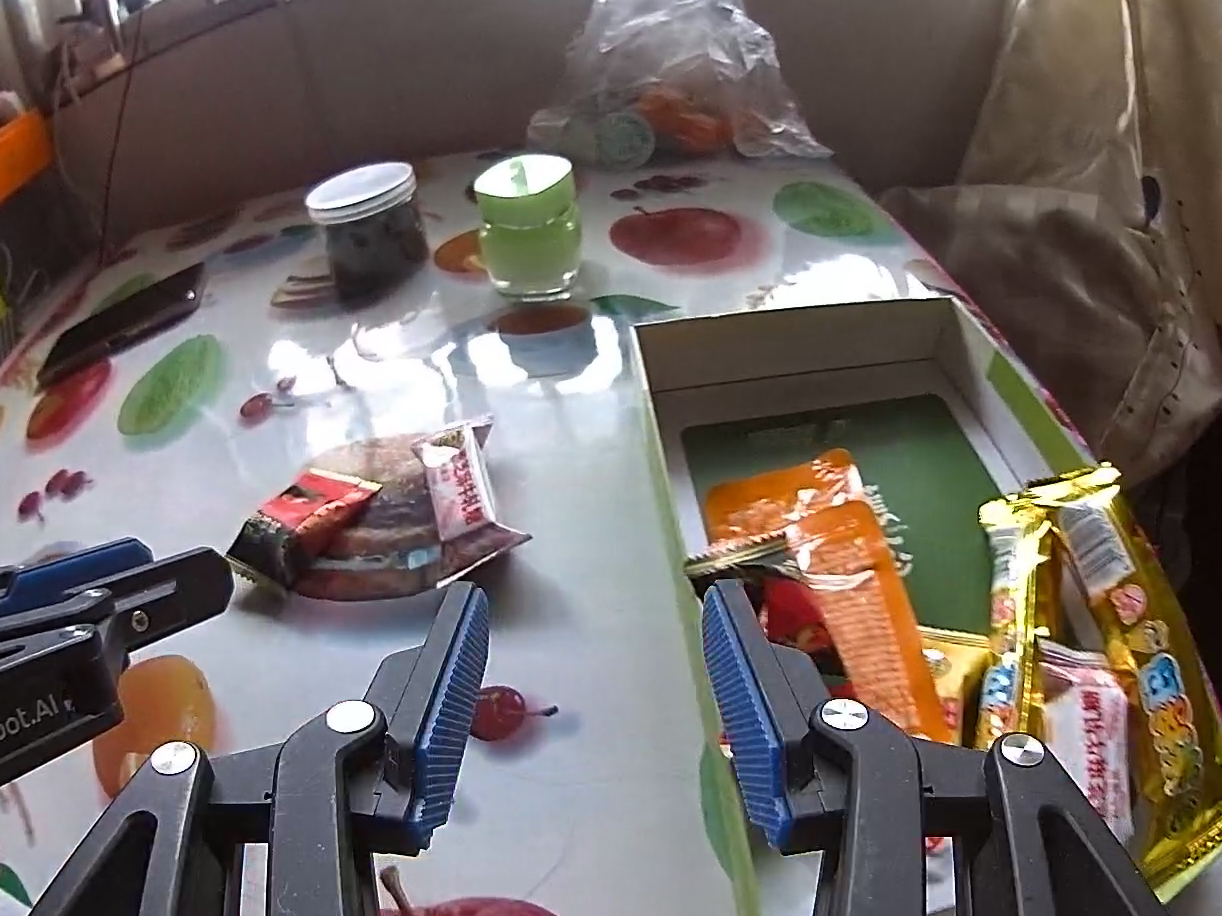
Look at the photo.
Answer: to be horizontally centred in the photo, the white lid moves right.
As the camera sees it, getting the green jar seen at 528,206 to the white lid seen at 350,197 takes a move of 10.9 centimetres to the left, 2.5 centimetres up and 3.1 centimetres forward.
